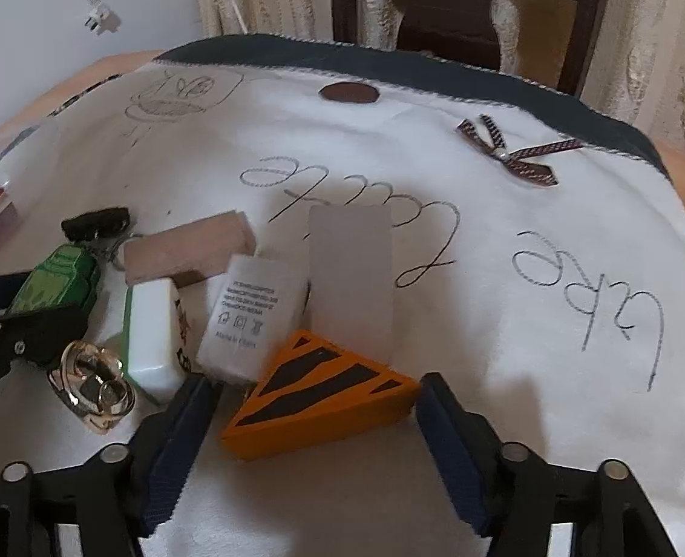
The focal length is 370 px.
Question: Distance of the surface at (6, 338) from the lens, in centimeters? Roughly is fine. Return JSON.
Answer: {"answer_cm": 9}

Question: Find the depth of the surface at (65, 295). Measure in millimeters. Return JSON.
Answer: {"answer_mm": 134}

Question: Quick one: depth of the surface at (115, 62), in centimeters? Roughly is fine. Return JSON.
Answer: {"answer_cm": 47}

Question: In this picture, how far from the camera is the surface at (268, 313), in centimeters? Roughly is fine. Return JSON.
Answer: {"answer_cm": 13}

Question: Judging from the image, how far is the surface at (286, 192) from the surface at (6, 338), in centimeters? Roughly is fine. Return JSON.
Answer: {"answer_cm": 16}

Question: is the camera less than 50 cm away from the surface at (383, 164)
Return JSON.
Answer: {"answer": true}

